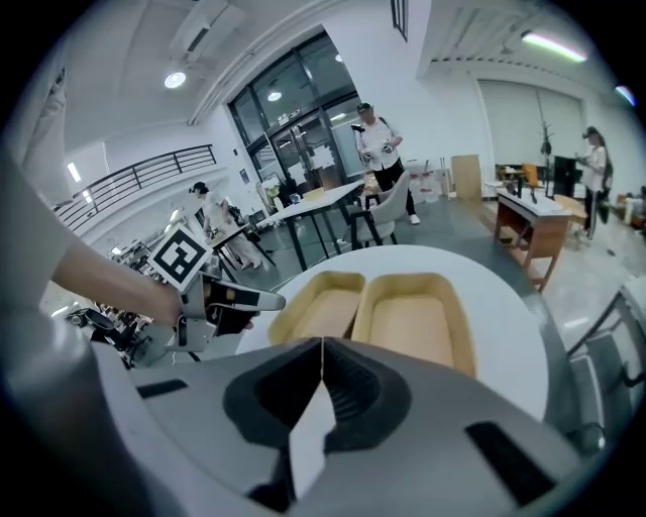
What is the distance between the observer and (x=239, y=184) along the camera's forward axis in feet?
13.599

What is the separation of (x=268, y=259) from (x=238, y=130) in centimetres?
446.2

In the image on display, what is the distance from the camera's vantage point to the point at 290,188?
4.032 meters

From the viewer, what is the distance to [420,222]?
1.796 meters

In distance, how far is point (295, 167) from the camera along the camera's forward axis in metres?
3.669

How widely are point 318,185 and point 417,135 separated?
8.325 feet

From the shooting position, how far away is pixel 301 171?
3.682m

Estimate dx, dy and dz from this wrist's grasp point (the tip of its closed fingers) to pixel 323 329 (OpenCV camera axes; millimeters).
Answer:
(6, 58, 125)

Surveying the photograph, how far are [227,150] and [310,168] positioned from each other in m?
2.767

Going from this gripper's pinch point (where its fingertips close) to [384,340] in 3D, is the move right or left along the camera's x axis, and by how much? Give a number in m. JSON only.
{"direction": "right", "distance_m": 0.088}

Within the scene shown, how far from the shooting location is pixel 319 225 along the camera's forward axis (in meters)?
3.043

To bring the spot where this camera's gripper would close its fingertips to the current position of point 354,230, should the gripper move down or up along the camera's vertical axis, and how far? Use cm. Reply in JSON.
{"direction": "up", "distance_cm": 24.6}

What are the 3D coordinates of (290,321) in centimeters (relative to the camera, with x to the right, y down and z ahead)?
(-5.7, 10.2, 24.0)

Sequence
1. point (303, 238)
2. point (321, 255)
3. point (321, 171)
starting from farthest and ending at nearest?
point (321, 171) > point (303, 238) > point (321, 255)

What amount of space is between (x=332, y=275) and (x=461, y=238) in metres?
1.700

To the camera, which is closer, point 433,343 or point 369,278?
point 433,343

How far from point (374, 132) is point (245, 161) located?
387.7 centimetres

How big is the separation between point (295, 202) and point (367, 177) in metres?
2.099

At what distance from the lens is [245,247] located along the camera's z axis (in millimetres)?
2212

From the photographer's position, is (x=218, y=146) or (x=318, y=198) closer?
(x=318, y=198)

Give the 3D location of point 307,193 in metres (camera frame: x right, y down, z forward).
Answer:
(-0.138, -0.543, 1.164)

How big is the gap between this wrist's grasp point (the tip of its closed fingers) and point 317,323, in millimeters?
149

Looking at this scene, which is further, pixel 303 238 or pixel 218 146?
pixel 218 146

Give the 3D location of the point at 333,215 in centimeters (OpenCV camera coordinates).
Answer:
(21.0, -103.2, 340.0)

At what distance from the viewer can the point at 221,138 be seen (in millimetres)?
3377

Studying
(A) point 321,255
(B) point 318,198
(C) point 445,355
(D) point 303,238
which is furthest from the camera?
(D) point 303,238

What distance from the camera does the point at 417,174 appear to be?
2.196 metres
